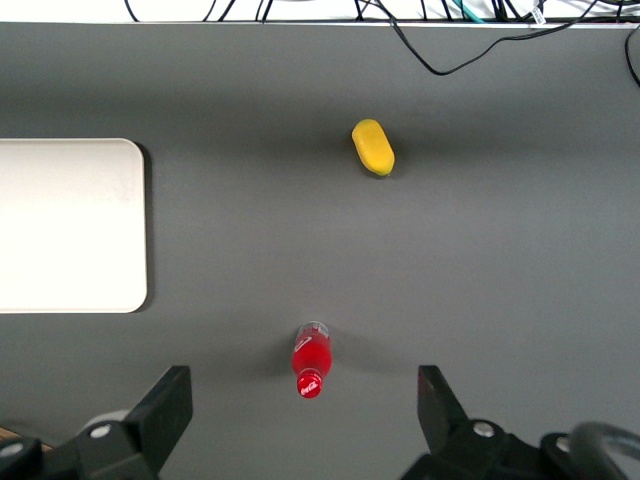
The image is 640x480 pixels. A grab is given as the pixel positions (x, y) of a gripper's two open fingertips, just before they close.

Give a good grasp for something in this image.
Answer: [[352, 159], [390, 141]]

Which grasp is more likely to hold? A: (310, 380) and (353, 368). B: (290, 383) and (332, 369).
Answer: B

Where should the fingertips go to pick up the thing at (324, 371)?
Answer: [[285, 380], [333, 362]]

